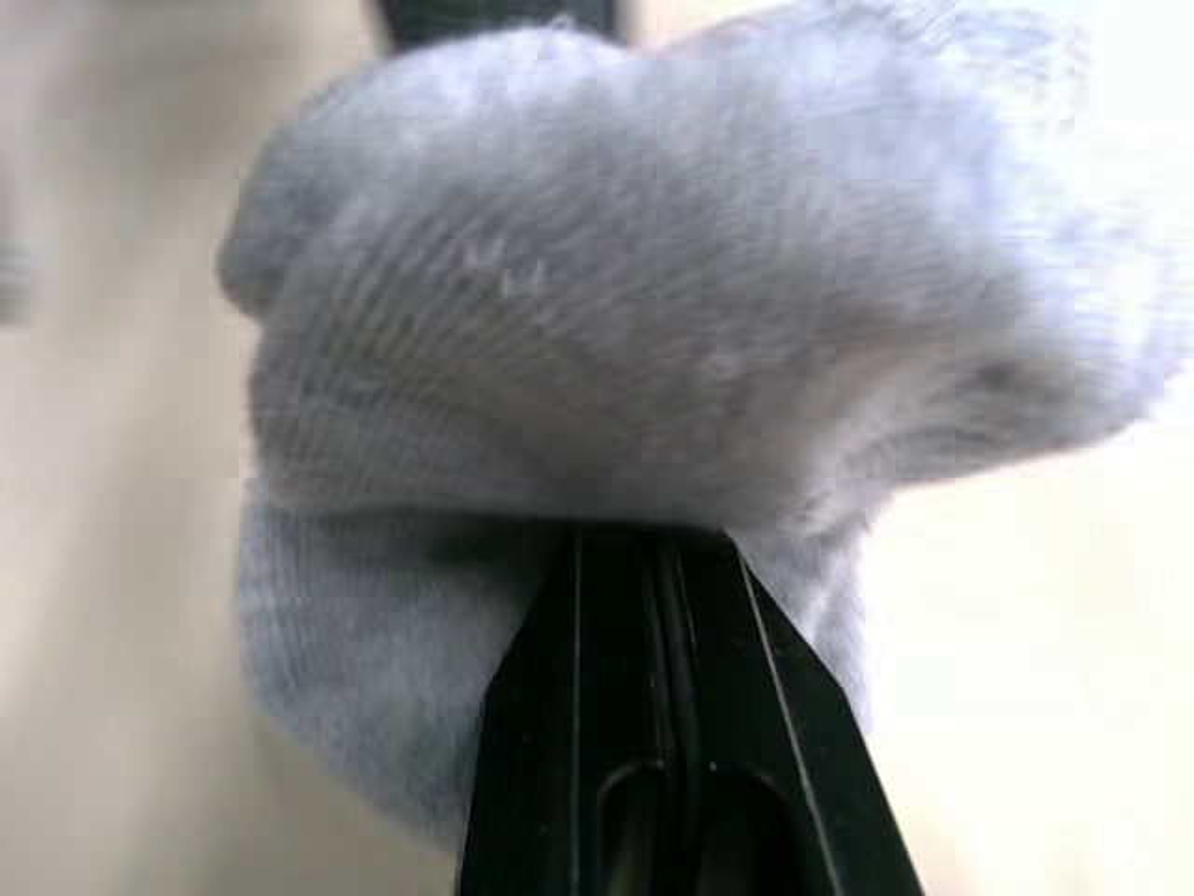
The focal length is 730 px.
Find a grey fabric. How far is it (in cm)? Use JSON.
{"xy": [786, 269], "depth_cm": 5.0}
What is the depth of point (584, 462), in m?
0.061
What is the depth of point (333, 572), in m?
0.081
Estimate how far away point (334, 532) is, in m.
0.081
